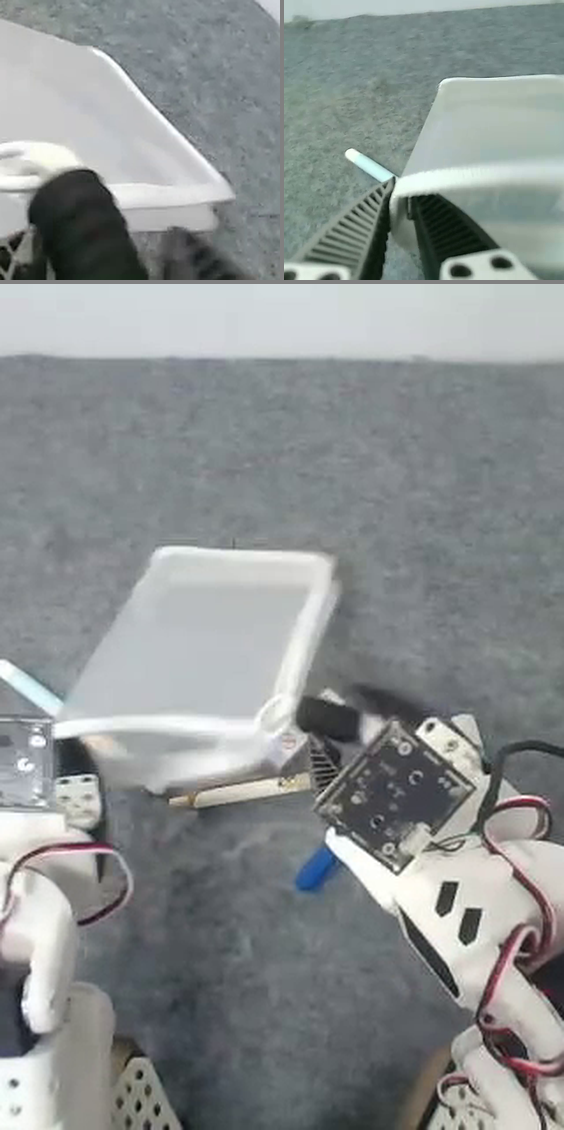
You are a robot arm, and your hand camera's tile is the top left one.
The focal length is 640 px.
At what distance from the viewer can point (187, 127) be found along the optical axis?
0.430 metres

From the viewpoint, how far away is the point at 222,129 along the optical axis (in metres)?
0.445

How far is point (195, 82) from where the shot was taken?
0.460 meters

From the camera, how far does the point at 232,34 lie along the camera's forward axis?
50.8 centimetres

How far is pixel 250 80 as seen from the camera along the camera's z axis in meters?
0.488

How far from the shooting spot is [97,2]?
464 mm

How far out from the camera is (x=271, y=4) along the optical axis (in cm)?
53.4

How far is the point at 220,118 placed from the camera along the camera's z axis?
45.2cm
